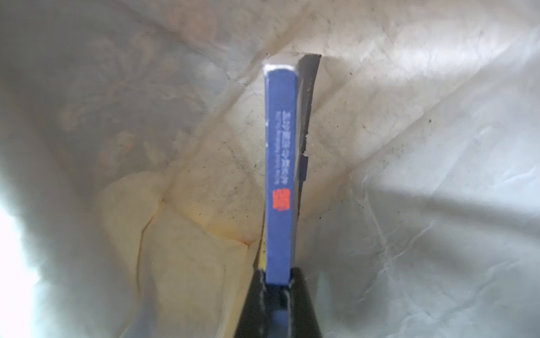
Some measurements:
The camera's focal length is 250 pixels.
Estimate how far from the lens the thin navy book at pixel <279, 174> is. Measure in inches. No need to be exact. Roughly 3 in
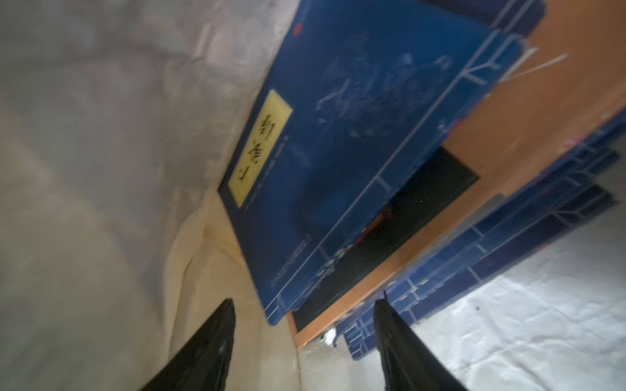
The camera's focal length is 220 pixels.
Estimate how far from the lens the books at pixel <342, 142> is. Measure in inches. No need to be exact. Roughly 5 in
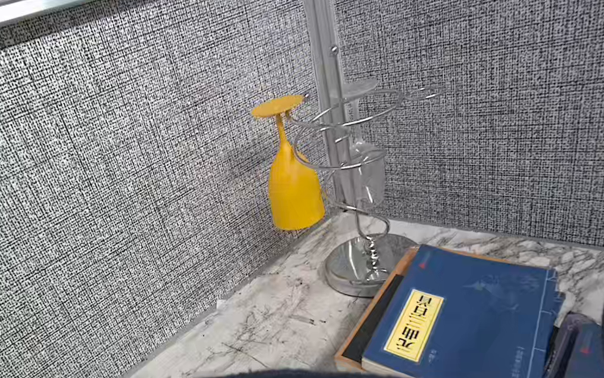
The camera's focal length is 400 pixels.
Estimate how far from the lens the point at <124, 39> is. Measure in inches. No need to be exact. Roughly 22 in
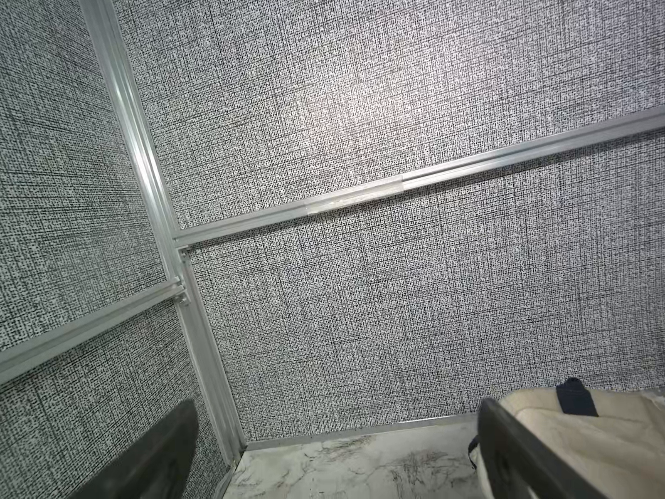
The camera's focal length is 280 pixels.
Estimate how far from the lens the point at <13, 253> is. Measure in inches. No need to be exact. Roughly 13 in
